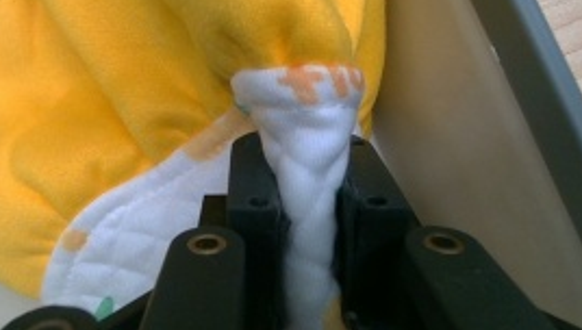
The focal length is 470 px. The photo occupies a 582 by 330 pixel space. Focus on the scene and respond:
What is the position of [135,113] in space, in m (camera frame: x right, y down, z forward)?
(-0.034, -0.011, 0.101)

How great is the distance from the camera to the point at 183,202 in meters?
0.103

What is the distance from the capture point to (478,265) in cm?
7.0

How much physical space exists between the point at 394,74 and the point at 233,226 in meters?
0.068

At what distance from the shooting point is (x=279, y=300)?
3.35 inches

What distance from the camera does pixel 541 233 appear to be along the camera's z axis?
10.7 cm

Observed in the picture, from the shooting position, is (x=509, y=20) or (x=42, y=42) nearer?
(x=509, y=20)

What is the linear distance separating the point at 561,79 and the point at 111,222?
9.8 centimetres

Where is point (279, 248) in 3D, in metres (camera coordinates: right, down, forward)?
(-0.002, 0.014, 0.082)

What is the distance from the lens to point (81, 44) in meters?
0.099

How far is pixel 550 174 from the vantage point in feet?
0.327

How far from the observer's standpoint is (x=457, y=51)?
11.2 centimetres

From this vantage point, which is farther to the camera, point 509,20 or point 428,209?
point 428,209

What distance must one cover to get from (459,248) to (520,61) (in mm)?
45

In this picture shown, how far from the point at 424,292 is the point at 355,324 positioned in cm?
2.1

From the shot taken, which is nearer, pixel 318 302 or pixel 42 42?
pixel 318 302

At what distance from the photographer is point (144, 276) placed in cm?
10.8
